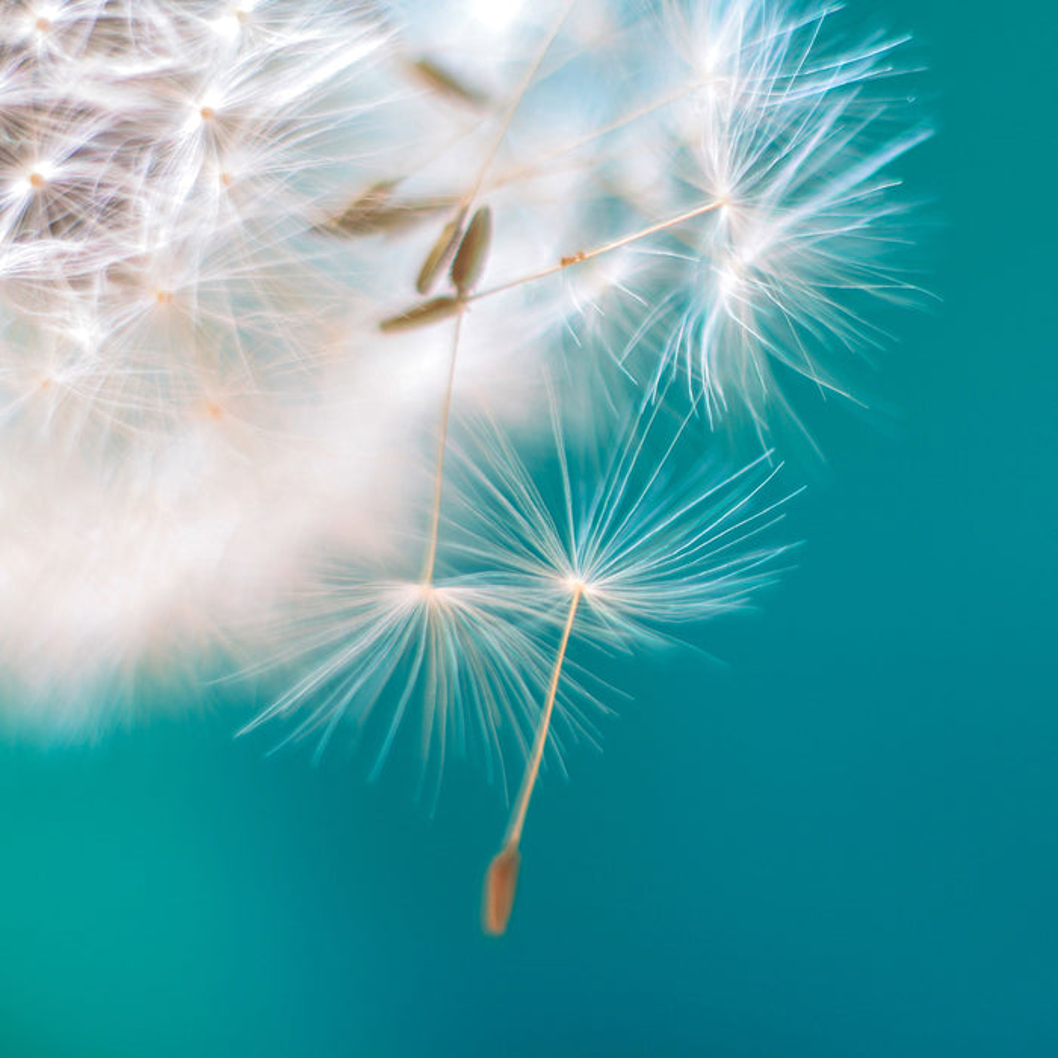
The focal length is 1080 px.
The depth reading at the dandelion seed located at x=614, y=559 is 3 cm.
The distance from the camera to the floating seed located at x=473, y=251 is 3 cm.
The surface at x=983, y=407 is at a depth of 3 cm.
